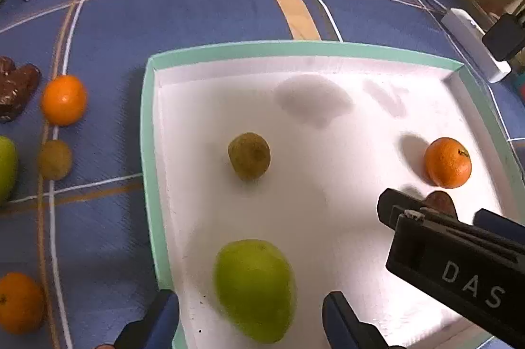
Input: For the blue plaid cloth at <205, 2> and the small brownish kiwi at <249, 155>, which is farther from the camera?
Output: Of the blue plaid cloth at <205, 2> and the small brownish kiwi at <249, 155>, the camera is farther from the blue plaid cloth.
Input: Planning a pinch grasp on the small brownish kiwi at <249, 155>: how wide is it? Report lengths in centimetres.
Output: Side to side, the width of the small brownish kiwi at <249, 155> is about 2.3 centimetres.
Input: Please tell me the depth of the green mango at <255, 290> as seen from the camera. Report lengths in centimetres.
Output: Measured from the camera, the green mango at <255, 290> is 12.4 centimetres away.
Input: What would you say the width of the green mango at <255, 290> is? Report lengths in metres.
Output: The green mango at <255, 290> measures 0.038 metres across.
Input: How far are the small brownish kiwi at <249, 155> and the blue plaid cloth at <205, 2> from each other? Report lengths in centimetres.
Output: The small brownish kiwi at <249, 155> and the blue plaid cloth at <205, 2> sit about 17.8 centimetres from each other.
